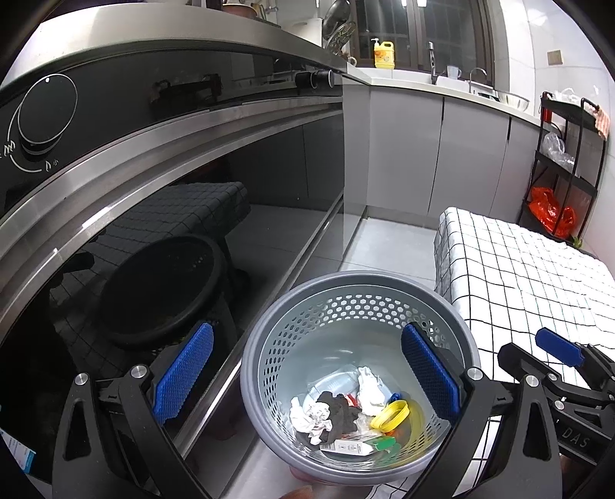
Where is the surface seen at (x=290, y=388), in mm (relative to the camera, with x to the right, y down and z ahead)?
(-27, 204, 323)

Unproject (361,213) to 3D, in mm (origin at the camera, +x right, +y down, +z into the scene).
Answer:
(267, -217, 1153)

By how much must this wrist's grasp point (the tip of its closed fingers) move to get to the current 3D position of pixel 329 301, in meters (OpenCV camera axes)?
(0.031, 0.029, 0.204)

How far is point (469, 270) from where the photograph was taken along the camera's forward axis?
0.331 meters

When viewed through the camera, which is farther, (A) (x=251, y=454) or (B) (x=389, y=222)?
(B) (x=389, y=222)

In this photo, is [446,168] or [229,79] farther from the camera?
[446,168]

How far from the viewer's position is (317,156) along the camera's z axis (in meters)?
0.470

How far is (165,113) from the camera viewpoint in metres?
0.143

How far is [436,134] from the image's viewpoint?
0.881 m

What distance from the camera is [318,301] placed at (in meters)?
0.326

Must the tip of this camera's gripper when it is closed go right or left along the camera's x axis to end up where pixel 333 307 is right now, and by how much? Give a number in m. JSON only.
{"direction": "right", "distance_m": 0.038}

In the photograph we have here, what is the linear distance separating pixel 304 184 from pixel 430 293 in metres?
0.300

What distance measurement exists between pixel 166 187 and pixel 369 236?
109.8cm

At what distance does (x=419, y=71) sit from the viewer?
1.110 metres

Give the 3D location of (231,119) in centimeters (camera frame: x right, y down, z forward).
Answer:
(-8.2, -14.8, 21.2)

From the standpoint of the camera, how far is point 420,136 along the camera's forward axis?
3.027 ft

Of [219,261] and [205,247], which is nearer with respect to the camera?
[205,247]

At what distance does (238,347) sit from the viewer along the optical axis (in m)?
0.330

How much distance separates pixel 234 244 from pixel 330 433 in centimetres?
31.4

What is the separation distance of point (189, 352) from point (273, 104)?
0.314m

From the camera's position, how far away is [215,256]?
0.264 meters

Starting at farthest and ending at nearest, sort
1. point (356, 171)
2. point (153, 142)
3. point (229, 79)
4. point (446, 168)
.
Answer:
point (446, 168), point (356, 171), point (229, 79), point (153, 142)

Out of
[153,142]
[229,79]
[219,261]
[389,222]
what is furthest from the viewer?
[389,222]

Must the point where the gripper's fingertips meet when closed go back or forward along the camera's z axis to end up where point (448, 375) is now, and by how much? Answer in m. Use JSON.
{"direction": "back", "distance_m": 0.066}

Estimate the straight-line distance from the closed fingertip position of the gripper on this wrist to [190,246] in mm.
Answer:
160

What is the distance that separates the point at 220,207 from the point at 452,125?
1104 millimetres

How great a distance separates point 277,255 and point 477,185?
1104 mm
